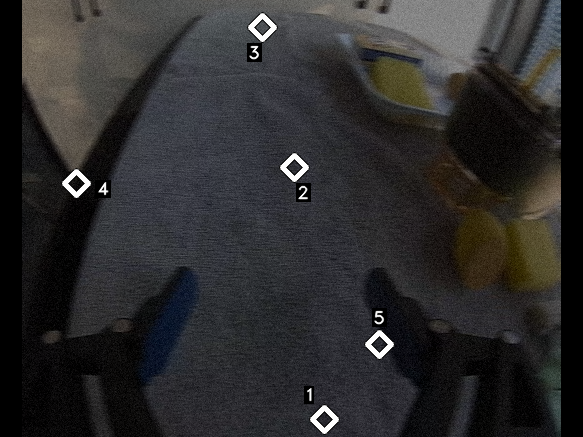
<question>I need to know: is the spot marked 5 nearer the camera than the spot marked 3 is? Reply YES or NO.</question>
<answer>YES</answer>
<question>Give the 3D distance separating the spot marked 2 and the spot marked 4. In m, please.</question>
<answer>0.175 m</answer>
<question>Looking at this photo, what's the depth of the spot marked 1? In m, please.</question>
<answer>0.104 m</answer>
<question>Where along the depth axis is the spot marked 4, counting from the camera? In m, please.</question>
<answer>0.161 m</answer>
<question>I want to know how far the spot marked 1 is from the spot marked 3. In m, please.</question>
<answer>0.493 m</answer>
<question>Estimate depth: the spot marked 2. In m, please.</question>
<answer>0.187 m</answer>
